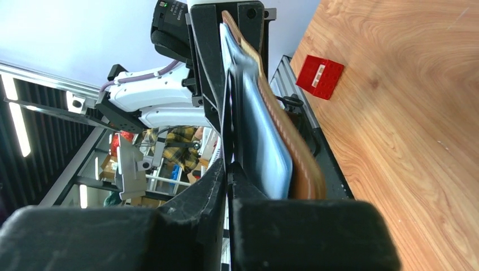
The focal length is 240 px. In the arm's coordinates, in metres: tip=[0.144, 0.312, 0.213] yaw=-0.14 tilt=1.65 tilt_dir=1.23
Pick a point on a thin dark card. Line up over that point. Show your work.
Thin dark card: at (228, 118)
Going straight down, the gripper lands at: (465, 227)
Gap right in the picture ≈ 0.021 m (measured in the arm's xy plane; from this camera angle, the point appears left of the landing spot)
Gap up in the picture ≈ 0.016 m
Picture right, in the arm's axes = (cos(yaw), sin(yaw)) = (cos(-0.14), sin(-0.14)) = (0.990, -0.140)
Picture up, in the arm's axes = (-sin(yaw), cos(yaw)) = (0.140, 0.990)
Move = gap right × picture right + gap up × picture up = 0.021 × (0.990, -0.140) + 0.016 × (0.140, 0.990) = (0.023, 0.013) m
Goal = tip + move = (0.144, 0.312) + (0.023, 0.013) = (0.167, 0.325) m
Distance to move = √(0.023² + 0.013²) = 0.026 m
Already lined up (within 0.02 m)? 0.026 ≥ 0.02, so no
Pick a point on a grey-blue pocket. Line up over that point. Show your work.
Grey-blue pocket: at (260, 135)
Going straight down, the gripper lands at: (465, 227)
Gap right in the picture ≈ 0.040 m (measured in the arm's xy plane; from this camera angle, the point appears left of the landing spot)
Gap up in the picture ≈ -0.018 m (measured in the arm's xy plane; from this camera angle, the point appears above the landing spot)
Picture right, in the arm's axes = (cos(yaw), sin(yaw)) = (cos(-0.14), sin(-0.14)) = (0.990, -0.140)
Picture up, in the arm's axes = (-sin(yaw), cos(yaw)) = (0.140, 0.990)
Move = gap right × picture right + gap up × picture up = 0.040 × (0.990, -0.140) + (-0.018) × (0.140, 0.990) = (0.037, -0.023) m
Goal = tip + move = (0.144, 0.312) + (0.037, -0.023) = (0.181, 0.289) m
Distance to move = √(0.037² + (-0.023)²) = 0.044 m
Already lined up (within 0.02 m)? 0.044 ≥ 0.02, so no
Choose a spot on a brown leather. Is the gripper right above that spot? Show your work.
Brown leather: at (299, 169)
Going straight down, the gripper lands at: (465, 227)
Gap right in the picture ≈ 0.050 m (measured in the arm's xy plane; from this camera angle, the point appears left of the landing spot)
Gap up in the picture ≈ -0.045 m (measured in the arm's xy plane; from this camera angle, the point appears above the landing spot)
Picture right, in the arm's axes = (cos(yaw), sin(yaw)) = (cos(-0.14), sin(-0.14)) = (0.990, -0.140)
Picture up, in the arm's axes = (-sin(yaw), cos(yaw)) = (0.140, 0.990)
Move = gap right × picture right + gap up × picture up = 0.050 × (0.990, -0.140) + (-0.045) × (0.140, 0.990) = (0.043, -0.052) m
Goal = tip + move = (0.144, 0.312) + (0.043, -0.052) = (0.187, 0.260) m
Distance to move = √(0.043² + (-0.052)²) = 0.067 m
Lined up (within 0.02 m)? 0.067 ≥ 0.02, so no
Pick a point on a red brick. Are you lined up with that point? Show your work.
Red brick: at (321, 77)
Going straight down, the gripper lands at: (465, 227)
Gap right in the picture ≈ -0.014 m
Gap up in the picture ≈ 0.277 m
Picture right, in the arm's axes = (cos(yaw), sin(yaw)) = (cos(-0.14), sin(-0.14)) = (0.990, -0.140)
Picture up, in the arm's axes = (-sin(yaw), cos(yaw)) = (0.140, 0.990)
Move = gap right × picture right + gap up × picture up = -0.014 × (0.990, -0.140) + 0.277 × (0.140, 0.990) = (0.025, 0.276) m
Goal = tip + move = (0.144, 0.312) + (0.025, 0.276) = (0.169, 0.588) m
Distance to move = √(0.025² + 0.276²) = 0.277 m
Lined up (within 0.02 m)? 0.277 ≥ 0.02, so no
